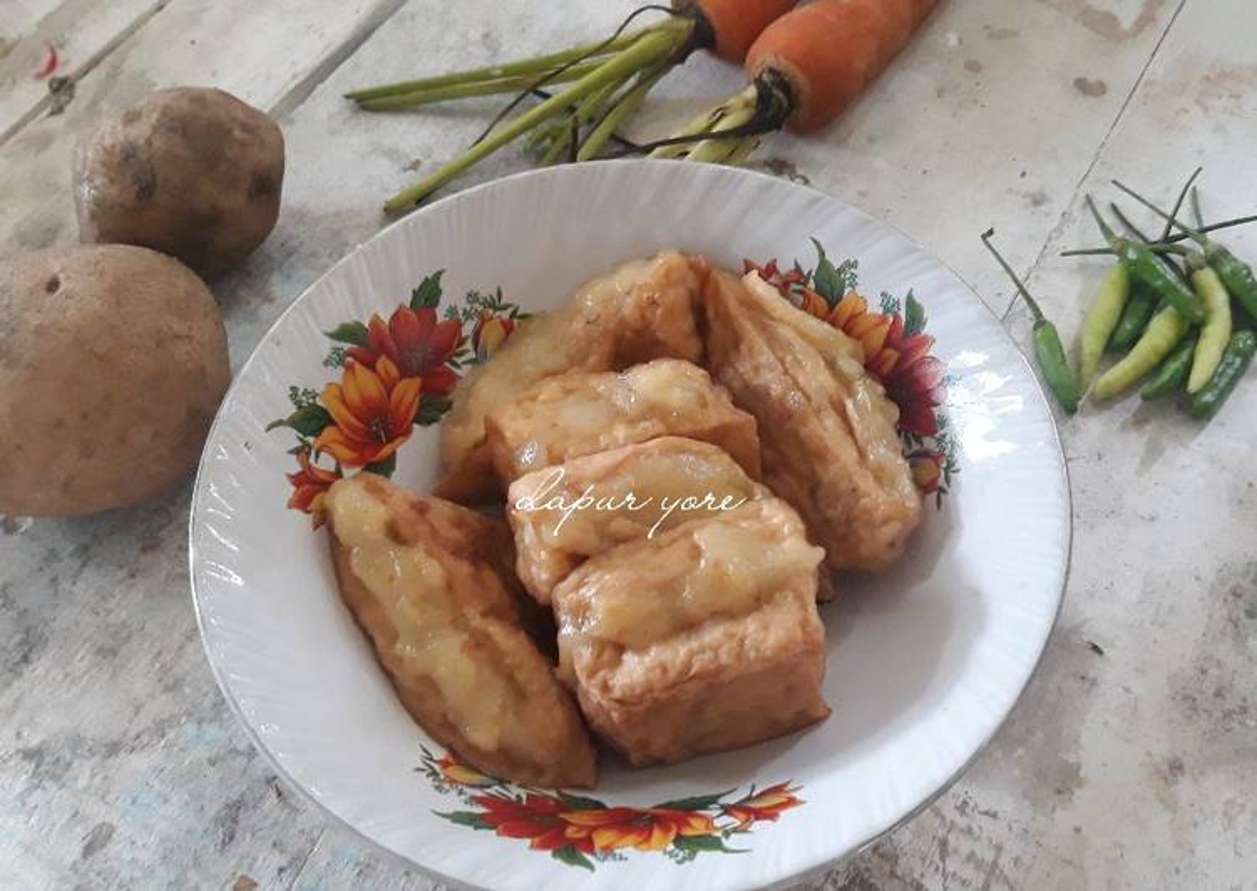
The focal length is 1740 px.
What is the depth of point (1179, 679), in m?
0.443
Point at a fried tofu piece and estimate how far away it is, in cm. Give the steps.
Pixel: (454, 632)
Edges: (350, 481), (558, 786)
Span in pixels = √((558 − 350)² + (786 − 481)²) = 369 px
Actual span ≈ 8.4 cm
Depth = focal length × actual span / span in pixels = 1740 × 8.4 / 369 = 39.6 cm
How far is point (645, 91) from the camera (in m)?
0.570
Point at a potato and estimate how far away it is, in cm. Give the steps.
Pixel: (183, 178)
Edges: (74, 185), (282, 173)
Span in pixels = √((282 − 74)² + (185 − 173)²) = 208 px
Actual span ≈ 6.0 cm
Depth = focal length × actual span / span in pixels = 1740 × 6.0 / 208 = 50.2 cm
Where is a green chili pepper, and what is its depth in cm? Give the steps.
Pixel: (1043, 340)
Edges: (991, 230), (1077, 409)
Span in pixels = √((1077 − 991)² + (409 − 230)²) = 199 px
Actual span ≈ 5.6 cm
Depth = focal length × actual span / span in pixels = 1740 × 5.6 / 199 = 49.0 cm
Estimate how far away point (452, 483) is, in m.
0.434
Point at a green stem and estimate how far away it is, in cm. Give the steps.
Pixel: (549, 108)
Edges: (385, 211), (690, 24)
Span in pixels = √((690 − 385)² + (211 − 24)²) = 358 px
Actual span ≈ 11.5 cm
Depth = focal length × actual span / span in pixels = 1740 × 11.5 / 358 = 55.9 cm
